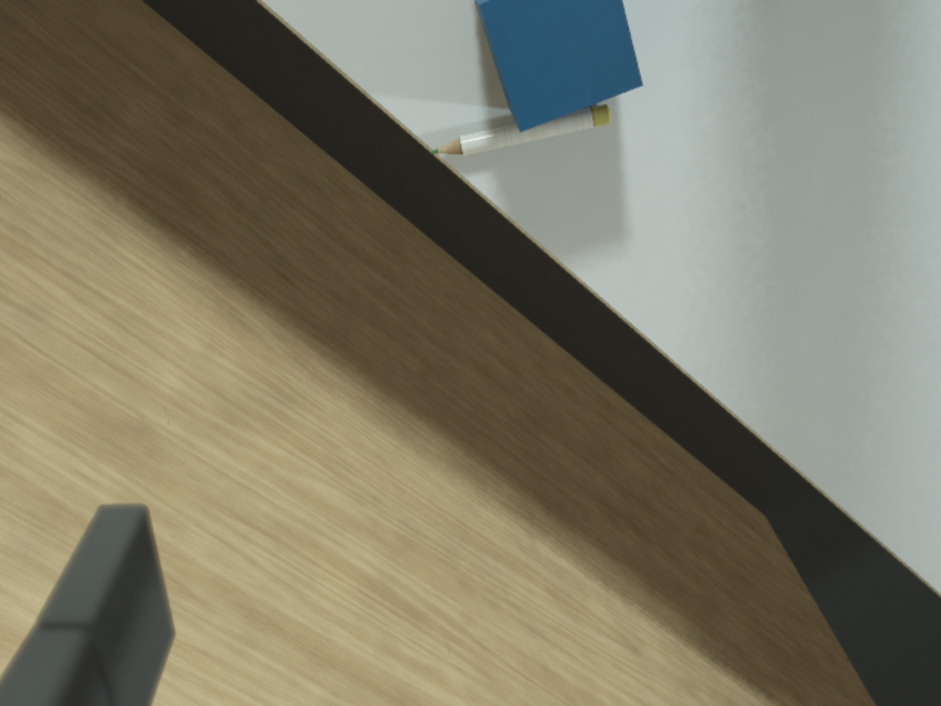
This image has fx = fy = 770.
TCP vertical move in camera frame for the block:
Up
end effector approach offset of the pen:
0.304 m
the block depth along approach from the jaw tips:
0.260 m
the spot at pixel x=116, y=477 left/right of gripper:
Left
